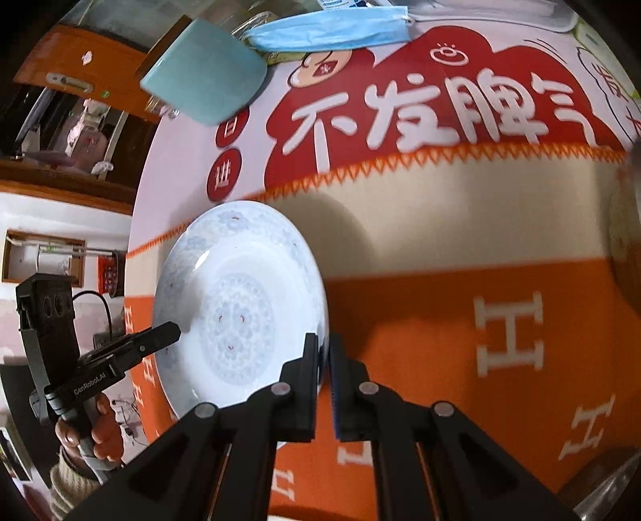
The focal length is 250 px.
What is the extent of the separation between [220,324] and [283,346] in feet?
0.203

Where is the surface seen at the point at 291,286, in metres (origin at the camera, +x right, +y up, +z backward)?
(-0.019, -0.007, -0.150)

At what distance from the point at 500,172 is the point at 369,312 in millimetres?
123

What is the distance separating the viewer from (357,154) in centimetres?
15.6

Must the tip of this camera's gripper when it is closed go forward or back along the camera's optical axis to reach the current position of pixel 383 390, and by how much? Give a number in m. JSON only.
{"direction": "back", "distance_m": 0.054}

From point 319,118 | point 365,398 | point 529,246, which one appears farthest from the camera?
point 319,118

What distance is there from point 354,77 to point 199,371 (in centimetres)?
28.6

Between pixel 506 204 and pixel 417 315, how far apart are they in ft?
0.285

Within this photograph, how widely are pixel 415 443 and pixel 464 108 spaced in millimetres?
191

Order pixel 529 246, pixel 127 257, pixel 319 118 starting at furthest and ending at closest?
pixel 127 257 > pixel 319 118 > pixel 529 246

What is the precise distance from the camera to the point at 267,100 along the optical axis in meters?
0.206

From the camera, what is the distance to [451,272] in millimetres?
125

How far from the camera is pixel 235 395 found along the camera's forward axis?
159 mm

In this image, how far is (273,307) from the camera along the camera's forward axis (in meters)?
0.156

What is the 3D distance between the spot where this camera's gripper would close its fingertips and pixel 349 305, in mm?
34

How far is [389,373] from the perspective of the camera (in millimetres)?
137

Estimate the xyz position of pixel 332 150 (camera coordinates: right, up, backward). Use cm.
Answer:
(0.8, 9.4, -16.6)

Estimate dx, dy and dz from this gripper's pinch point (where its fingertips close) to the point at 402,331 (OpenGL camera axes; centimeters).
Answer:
(4.6, 0.4, -0.7)

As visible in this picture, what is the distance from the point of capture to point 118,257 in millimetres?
925

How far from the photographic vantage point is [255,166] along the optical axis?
0.661 ft

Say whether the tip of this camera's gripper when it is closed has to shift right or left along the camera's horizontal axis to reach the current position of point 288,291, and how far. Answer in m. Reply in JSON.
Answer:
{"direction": "left", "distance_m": 0.022}

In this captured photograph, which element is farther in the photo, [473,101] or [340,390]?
[473,101]

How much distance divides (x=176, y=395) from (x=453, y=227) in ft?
0.778

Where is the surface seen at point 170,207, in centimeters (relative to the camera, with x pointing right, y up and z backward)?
(-20.5, 9.3, -27.7)

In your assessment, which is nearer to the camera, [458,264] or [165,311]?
[458,264]

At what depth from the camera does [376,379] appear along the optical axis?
14.1cm
